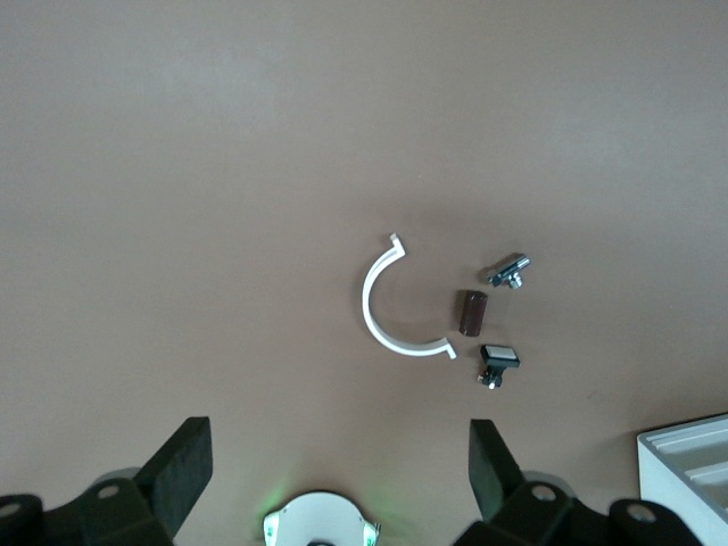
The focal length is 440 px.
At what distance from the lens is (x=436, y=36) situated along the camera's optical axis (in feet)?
1.738

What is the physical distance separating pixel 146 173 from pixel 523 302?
544 mm

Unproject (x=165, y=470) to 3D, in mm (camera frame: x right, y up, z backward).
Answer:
(-54, -52, -117)

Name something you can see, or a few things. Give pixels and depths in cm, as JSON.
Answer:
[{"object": "button", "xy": [509, 271], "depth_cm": 60.4}]

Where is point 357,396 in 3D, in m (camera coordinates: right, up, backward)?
(-0.015, -0.181, -0.674)

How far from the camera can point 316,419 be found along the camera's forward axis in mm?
684

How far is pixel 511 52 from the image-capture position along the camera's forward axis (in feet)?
1.767

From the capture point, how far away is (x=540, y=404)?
693 mm

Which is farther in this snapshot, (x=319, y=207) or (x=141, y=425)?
(x=141, y=425)

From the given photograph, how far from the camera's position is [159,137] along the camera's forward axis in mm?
551

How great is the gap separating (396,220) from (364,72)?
7.41 inches

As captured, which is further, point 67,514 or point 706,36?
point 706,36

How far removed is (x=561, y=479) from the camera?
740 millimetres

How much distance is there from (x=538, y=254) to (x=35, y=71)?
0.679 metres

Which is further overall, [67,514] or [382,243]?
[382,243]

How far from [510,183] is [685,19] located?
279 mm

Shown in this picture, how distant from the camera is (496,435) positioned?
0.448 feet

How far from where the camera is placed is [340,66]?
0.535 meters
